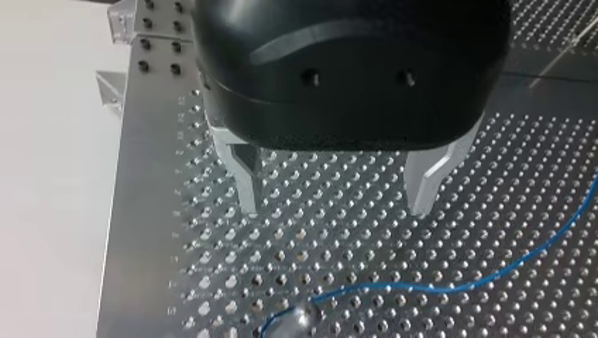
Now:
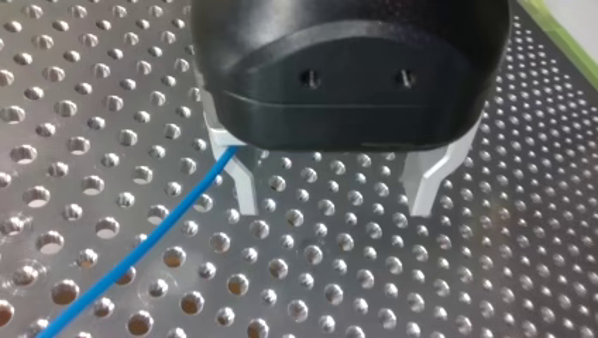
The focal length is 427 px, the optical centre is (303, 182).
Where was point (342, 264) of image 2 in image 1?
[580, 281]
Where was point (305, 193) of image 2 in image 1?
[564, 241]
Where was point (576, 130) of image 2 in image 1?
out of view
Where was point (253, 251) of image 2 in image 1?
[538, 261]
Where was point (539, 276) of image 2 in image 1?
out of view
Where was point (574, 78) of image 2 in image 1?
out of view
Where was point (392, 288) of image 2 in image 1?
out of view
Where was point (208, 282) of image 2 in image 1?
[519, 267]
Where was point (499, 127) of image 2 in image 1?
out of view
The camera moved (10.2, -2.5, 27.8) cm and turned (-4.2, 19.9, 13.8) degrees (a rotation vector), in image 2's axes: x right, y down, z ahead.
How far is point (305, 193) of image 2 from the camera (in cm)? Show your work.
Same point in image 1: (564, 241)
Lens distortion: small
Without the rotation = (564, 241) rotated by (4.2, -19.9, -13.8) degrees = (393, 165)
Disparity in x = 393 - 305 = 88 px
Pixels from centre = 393 - 303 = 90 px
Depth = (focal length · move right - pixels from centre · move ahead) / disparity = (427 · 10.2 - 90 · 27.8) / 88 = (4355.4 - 2502) / 88 = 1853.4 / 88 = 21.1 cm
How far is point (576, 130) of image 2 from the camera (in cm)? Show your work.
Same point in image 1: out of view, so can't triangulate
Depth ≈ 37.1 cm
